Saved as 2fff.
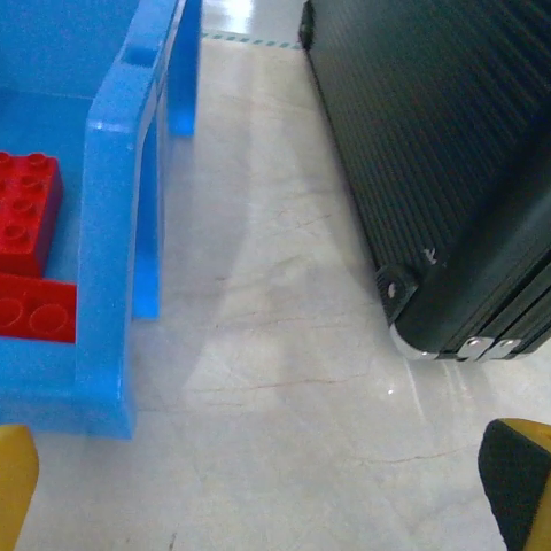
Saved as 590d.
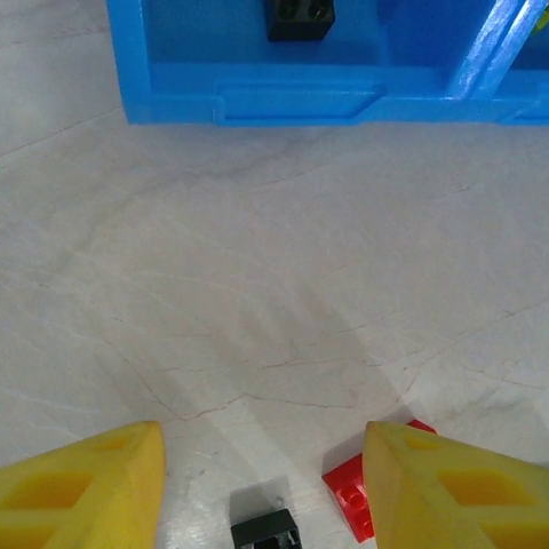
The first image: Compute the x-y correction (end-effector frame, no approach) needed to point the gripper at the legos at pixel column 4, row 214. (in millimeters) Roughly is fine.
110 mm left, 11 mm up
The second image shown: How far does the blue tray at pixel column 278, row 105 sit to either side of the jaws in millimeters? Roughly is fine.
8 mm right
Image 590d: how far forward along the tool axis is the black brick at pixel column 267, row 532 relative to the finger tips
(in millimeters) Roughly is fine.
74 mm
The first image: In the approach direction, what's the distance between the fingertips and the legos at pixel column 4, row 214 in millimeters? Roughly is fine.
118 mm
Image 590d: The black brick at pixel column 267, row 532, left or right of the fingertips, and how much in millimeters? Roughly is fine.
3 mm right
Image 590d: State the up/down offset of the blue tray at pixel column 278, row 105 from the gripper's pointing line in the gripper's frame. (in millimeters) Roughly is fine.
52 mm up
